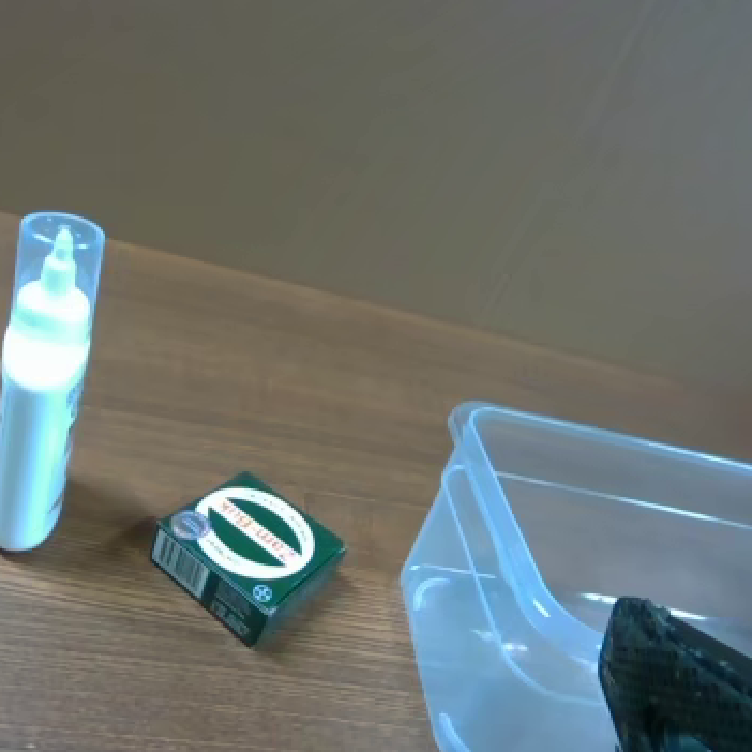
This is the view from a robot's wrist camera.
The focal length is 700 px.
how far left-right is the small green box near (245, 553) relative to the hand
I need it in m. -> left by 0.012
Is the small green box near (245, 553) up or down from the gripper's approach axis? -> down
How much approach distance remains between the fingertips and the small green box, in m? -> 0.165
